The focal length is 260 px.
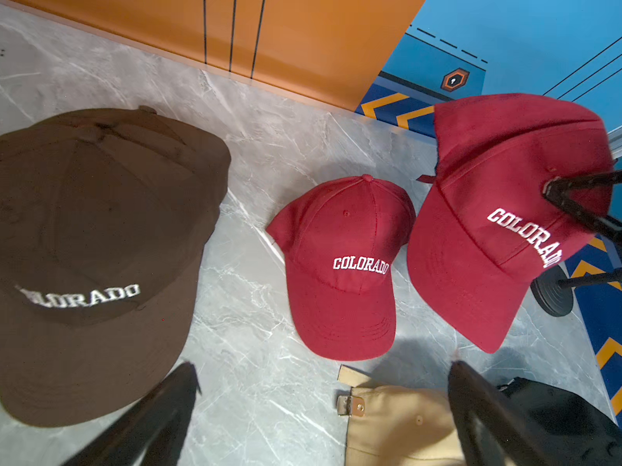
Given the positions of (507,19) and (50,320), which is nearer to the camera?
(50,320)

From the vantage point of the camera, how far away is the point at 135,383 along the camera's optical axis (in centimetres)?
25.2

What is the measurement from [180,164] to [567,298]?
722 millimetres

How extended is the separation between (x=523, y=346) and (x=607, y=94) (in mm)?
486

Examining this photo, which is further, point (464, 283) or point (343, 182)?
point (343, 182)

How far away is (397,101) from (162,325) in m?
0.506

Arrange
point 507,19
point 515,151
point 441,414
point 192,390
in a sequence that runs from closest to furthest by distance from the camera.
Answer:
point 192,390, point 515,151, point 441,414, point 507,19

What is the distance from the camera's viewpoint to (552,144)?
0.235m

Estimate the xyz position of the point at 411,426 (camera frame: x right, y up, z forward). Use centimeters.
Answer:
(11.1, -19.8, 28.4)

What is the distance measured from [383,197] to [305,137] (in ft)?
0.595

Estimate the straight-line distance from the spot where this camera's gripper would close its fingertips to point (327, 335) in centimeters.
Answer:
23.2

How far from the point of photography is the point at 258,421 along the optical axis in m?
0.292

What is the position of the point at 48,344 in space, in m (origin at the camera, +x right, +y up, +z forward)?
(-0.215, -0.086, 0.228)

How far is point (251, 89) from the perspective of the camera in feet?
1.404

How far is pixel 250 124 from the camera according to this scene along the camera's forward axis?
406mm

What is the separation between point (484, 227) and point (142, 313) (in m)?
0.345

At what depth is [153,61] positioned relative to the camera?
1.261 ft

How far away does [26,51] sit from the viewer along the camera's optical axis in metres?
0.331

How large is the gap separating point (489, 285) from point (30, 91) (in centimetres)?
55.1

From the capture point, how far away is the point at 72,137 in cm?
19.8

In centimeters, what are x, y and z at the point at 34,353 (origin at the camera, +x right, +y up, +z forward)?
(-22.5, -9.2, 22.8)

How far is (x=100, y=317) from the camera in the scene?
0.231 m

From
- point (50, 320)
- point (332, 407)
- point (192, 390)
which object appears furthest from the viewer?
point (332, 407)

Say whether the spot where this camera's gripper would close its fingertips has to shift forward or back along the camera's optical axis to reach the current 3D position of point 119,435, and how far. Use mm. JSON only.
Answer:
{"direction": "back", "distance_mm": 31}

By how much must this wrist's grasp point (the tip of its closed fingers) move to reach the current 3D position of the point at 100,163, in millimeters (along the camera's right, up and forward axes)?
(-157, 97, 101)

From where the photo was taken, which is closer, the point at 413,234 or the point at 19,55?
the point at 413,234

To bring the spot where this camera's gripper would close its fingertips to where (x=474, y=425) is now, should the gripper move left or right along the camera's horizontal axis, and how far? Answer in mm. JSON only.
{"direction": "right", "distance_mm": 47}
